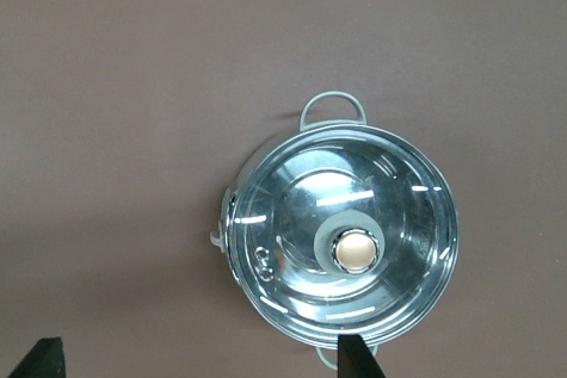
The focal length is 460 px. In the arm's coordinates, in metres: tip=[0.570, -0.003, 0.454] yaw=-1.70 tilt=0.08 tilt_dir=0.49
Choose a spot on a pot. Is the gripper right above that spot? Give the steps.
Pot: pixel (337, 234)
Spot straight below the gripper: (233, 214)
Error right in the picture ≈ 0.102 m
Error up in the picture ≈ -0.014 m
Picture right, in the arm's axes = (cos(yaw), sin(yaw)) = (cos(-1.70), sin(-1.70)) = (-0.129, -0.992)
Picture up, in the arm's axes = (-sin(yaw), cos(yaw)) = (0.992, -0.129)
Move = error right × picture right + error up × picture up = 0.102 × (-0.129, -0.992) + (-0.014) × (0.992, -0.129) = (-0.027, -0.099) m
Goal = tip + move = (0.570, -0.003) + (-0.027, -0.099) = (0.543, -0.102) m
Distance to move = √((-0.027)² + (-0.099)²) = 0.103 m
Lined up (within 0.02 m)? 0.103 ≥ 0.02, so no
